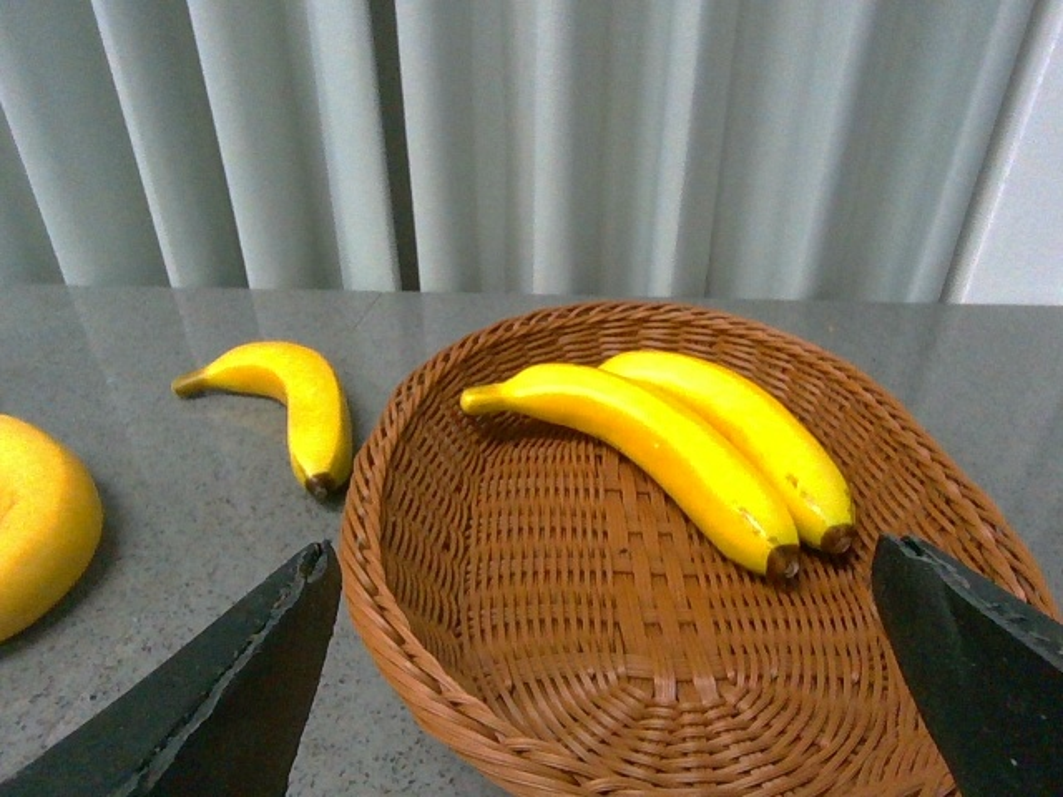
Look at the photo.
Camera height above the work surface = 23 cm.
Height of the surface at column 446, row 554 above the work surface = 2 cm.
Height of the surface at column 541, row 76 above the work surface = 19 cm.
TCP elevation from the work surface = 16 cm.
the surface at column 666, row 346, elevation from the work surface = 5 cm.
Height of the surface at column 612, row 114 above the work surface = 16 cm.
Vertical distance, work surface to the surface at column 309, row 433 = 3 cm.
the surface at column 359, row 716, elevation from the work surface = 0 cm.
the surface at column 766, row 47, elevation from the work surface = 22 cm.
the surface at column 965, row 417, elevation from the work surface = 0 cm.
